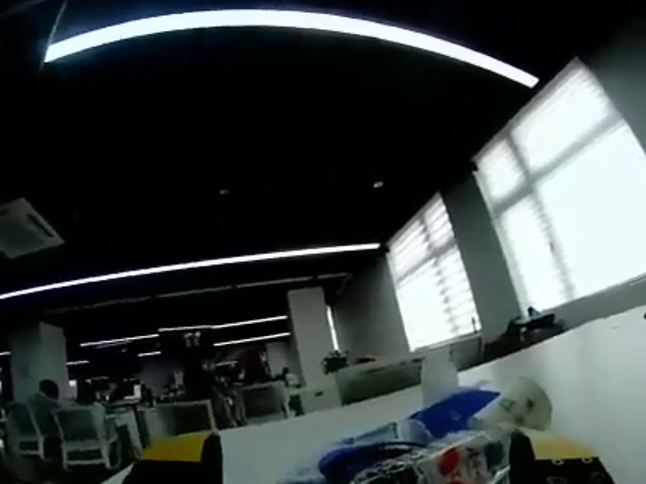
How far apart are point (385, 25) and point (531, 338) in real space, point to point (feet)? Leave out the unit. 7.8
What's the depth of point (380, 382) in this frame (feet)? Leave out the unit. 4.6
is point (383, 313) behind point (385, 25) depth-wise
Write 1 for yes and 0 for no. 1
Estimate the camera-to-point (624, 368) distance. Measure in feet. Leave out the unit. 1.2
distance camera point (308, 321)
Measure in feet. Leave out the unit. 16.8
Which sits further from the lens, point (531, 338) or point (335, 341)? point (335, 341)
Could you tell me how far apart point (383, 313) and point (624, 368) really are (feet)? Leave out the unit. 15.7
